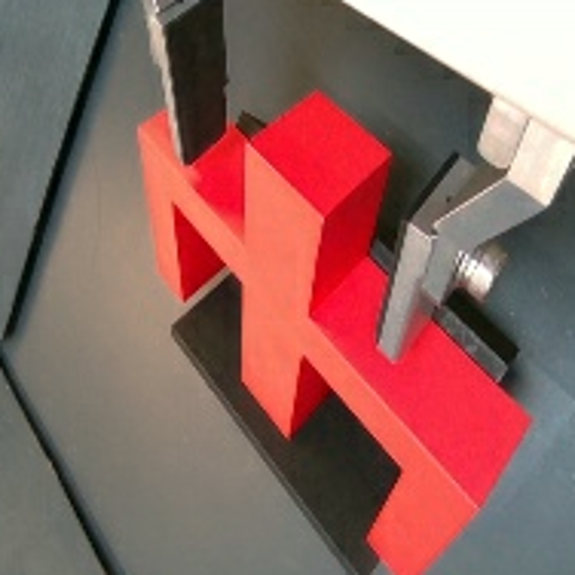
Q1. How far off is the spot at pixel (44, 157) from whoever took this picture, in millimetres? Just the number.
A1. 308

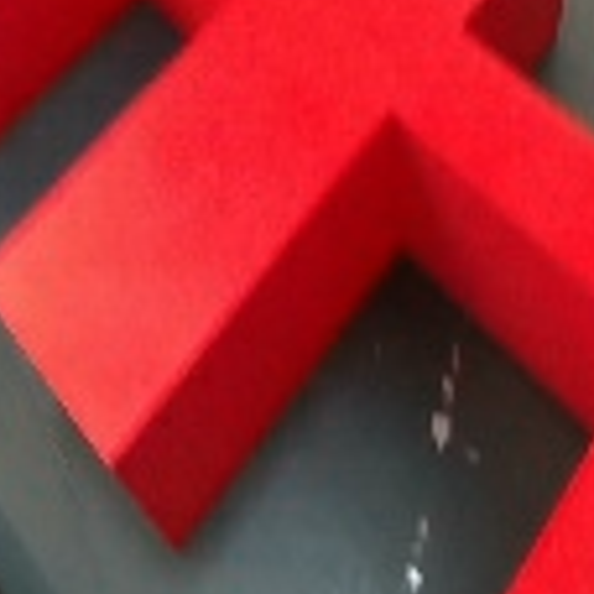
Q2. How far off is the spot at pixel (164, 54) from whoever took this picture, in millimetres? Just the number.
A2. 167

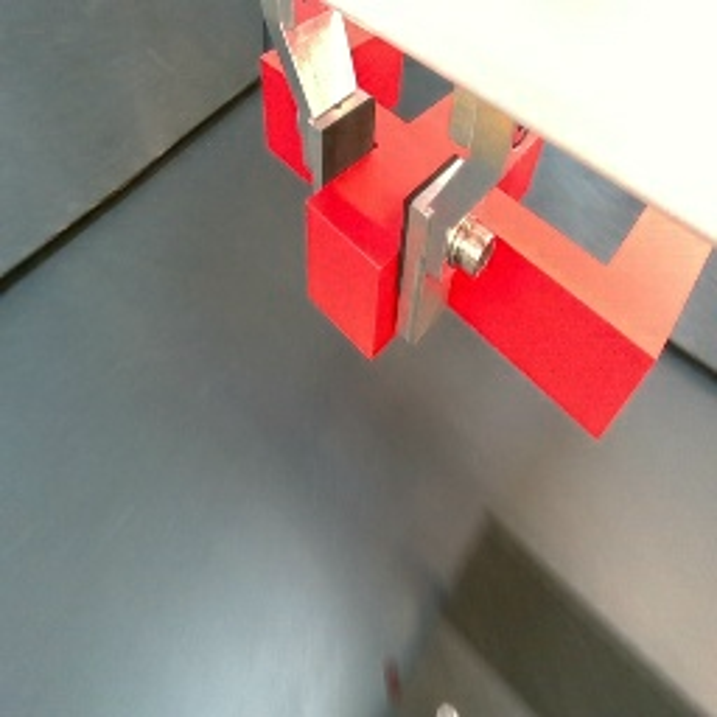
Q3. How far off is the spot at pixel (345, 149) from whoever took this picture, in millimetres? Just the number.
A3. 150

